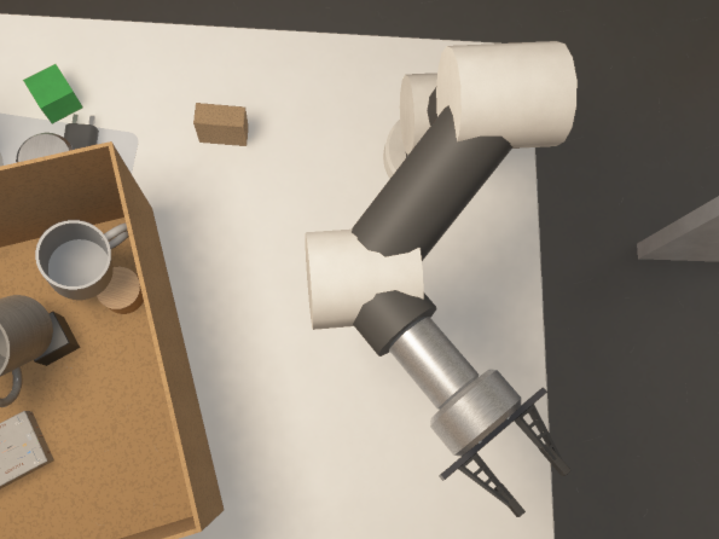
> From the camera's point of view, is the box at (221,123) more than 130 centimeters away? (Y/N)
N.
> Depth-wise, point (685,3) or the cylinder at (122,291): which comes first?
cylinder at (122,291)
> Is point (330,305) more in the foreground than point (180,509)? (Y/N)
Y.
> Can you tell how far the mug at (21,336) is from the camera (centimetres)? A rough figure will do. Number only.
77
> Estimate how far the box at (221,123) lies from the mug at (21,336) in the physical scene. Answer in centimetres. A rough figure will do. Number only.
36
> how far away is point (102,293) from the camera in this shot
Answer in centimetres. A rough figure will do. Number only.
88
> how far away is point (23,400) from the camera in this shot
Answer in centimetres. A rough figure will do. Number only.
88
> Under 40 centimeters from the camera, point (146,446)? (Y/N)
N.
